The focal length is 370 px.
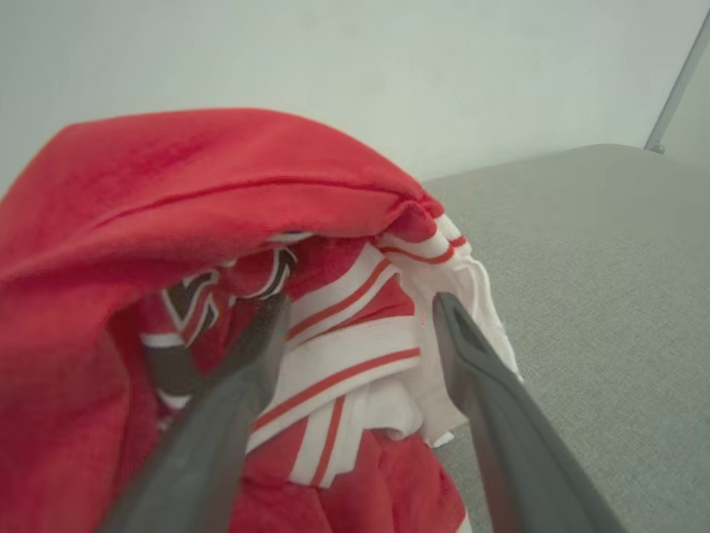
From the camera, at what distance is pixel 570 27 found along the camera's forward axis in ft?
1.653

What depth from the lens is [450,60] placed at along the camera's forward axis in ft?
1.495

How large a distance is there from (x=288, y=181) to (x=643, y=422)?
240mm

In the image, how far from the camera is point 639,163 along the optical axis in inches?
22.72

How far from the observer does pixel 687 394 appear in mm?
211

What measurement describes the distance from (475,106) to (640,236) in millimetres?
272

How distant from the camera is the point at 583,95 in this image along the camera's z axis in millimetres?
586

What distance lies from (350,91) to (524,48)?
26.2 cm

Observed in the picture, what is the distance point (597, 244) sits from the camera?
354mm

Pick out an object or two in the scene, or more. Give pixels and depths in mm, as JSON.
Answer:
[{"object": "seat", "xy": [641, 296], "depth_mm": 289}]

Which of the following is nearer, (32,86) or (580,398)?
(580,398)

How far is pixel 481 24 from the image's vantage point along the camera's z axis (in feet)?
1.468

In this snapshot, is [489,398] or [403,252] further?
[403,252]

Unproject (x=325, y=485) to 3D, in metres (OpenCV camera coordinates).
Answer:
(-0.010, 0.071, 0.114)

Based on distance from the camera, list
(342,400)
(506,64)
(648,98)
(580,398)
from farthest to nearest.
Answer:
(648,98) → (506,64) → (580,398) → (342,400)

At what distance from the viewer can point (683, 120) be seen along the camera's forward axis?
73.3cm

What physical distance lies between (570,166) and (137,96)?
1.841 ft

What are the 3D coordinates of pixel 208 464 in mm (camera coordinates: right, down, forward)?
(-26, 35, 62)
